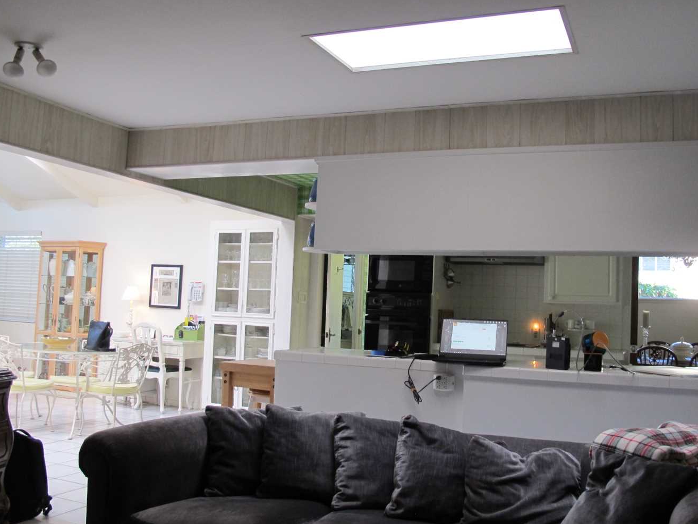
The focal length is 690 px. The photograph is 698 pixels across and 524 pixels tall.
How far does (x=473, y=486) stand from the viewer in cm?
264

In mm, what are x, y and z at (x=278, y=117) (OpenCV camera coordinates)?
(-488, -1006, 4829)

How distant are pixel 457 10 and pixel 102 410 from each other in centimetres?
639

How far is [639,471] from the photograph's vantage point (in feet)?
7.23

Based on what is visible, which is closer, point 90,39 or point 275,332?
point 90,39

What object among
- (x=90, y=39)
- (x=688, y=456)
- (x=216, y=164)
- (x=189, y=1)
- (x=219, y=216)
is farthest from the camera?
(x=219, y=216)

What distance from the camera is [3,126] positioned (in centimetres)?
438

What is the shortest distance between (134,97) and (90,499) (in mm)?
2663

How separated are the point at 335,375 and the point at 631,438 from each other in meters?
2.38

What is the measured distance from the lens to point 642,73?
357 centimetres

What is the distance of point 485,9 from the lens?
9.54ft

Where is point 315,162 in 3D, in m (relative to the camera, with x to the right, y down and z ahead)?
(-0.23, -0.70, 4.84)

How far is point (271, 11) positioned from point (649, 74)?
6.57ft

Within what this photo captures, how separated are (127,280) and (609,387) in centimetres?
662

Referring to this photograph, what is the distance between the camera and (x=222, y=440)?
3.15 metres

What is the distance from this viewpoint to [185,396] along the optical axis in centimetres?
828

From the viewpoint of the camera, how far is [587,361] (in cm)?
404

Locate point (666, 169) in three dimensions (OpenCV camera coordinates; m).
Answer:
(1.80, -0.52, 3.84)

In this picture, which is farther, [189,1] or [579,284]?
[579,284]

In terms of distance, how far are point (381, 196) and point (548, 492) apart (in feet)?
7.87

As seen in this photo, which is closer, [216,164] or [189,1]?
[189,1]

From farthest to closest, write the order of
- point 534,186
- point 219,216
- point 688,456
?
point 219,216, point 534,186, point 688,456

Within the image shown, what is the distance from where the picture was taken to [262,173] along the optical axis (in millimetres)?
5337
